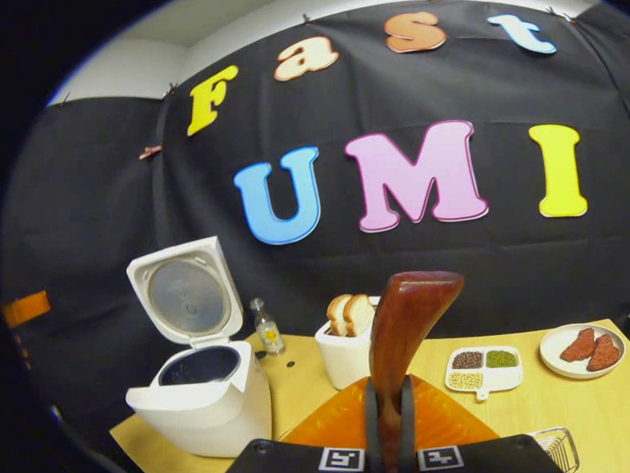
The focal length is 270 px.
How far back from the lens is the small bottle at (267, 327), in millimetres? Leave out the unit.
686
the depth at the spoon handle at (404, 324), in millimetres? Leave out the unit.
89
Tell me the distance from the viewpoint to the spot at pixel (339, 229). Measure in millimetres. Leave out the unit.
750
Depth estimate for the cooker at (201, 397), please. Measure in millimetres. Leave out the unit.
275
